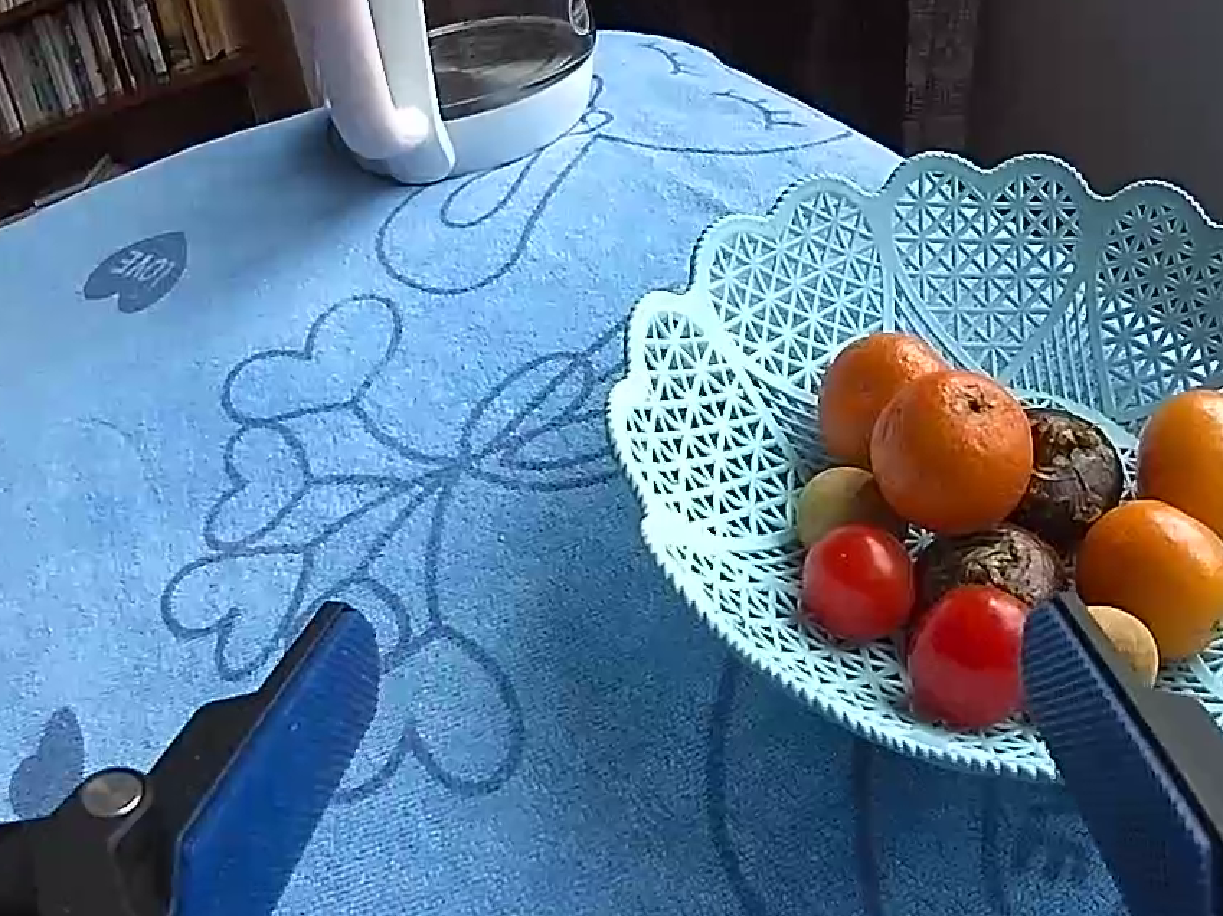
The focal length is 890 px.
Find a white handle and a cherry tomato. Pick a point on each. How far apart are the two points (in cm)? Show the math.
White handle: at (350, 72), depth ≈ 33.6 cm
Cherry tomato: at (854, 572), depth ≈ 18.9 cm
Gap across the image ≈ 24.5 cm
Depth gap = 33.6 - 18.9 = 14.7 cm
Distance = √(gap across the image² + depth gap²) = √(24.5² + 14.7²) = 28.6 cm
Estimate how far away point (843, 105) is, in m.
1.190
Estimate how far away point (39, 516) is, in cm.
25.2
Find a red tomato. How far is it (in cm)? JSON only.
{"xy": [967, 644], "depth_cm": 16.4}
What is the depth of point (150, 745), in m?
0.187
